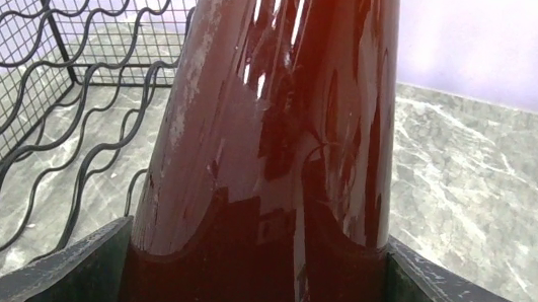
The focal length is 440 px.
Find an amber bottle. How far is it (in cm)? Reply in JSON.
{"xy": [252, 286], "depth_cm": 9.0}
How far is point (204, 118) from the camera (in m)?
0.09
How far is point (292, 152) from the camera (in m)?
0.09
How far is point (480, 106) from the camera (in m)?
0.44
